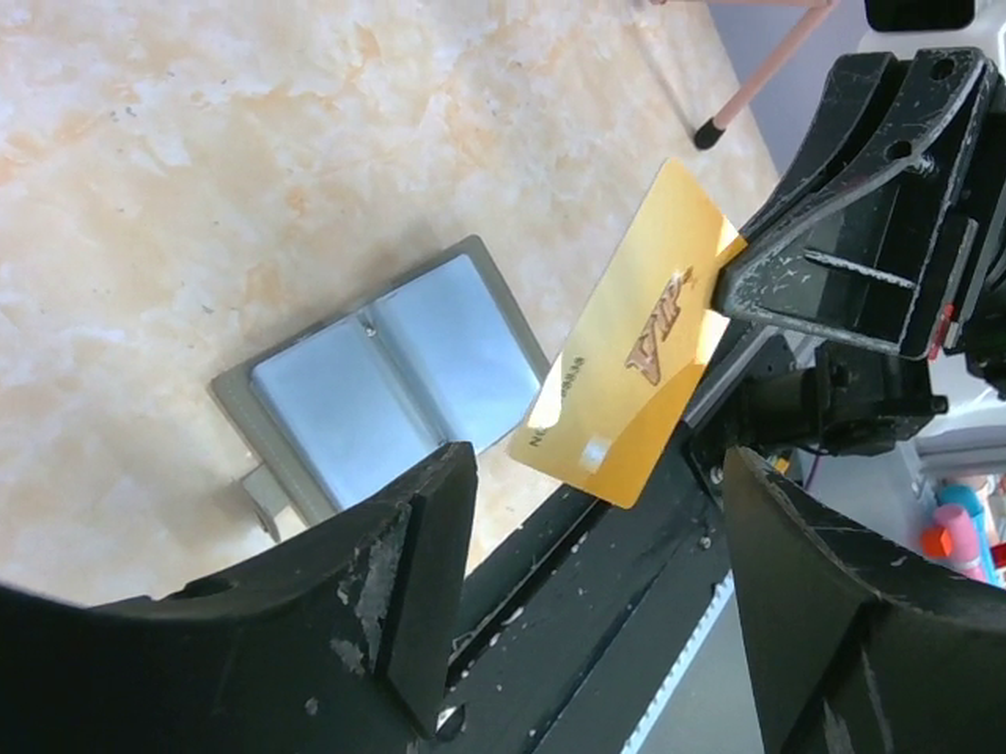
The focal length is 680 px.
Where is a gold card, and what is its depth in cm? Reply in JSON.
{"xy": [590, 439], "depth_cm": 17.8}
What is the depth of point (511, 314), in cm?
40.2
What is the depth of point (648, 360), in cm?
18.4
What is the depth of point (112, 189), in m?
0.27
